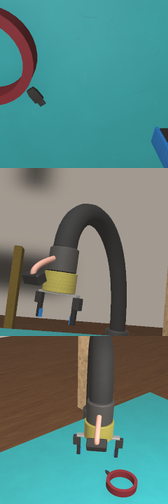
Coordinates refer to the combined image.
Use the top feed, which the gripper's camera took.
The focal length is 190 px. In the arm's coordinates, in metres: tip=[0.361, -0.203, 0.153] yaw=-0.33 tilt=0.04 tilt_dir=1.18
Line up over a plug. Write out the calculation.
Plug: at (36, 96)
Going straight down, the gripper lands at: (69, 70)
Gap right in the image ≈ -0.037 m
Gap up in the image ≈ -0.028 m
Image right, in the arm's axes = (cos(yaw), sin(yaw)) = (cos(-0.33), sin(-0.33)) = (0.946, -0.324)
Image up, in the arm's axes = (-sin(yaw), cos(yaw)) = (0.324, 0.946)
Move = gap right × image right + gap up × image up = -0.037 × (0.946, -0.324) + (-0.028) × (0.324, 0.946) = (-0.044, -0.014) m
Target = tip + move = (0.361, -0.203) + (-0.044, -0.014) = (0.317, -0.217) m
Distance to move = √((-0.044)² + (-0.014)²) = 0.046 m
Lined up already (within 0.02 m)? 0.046 ≥ 0.02, so no
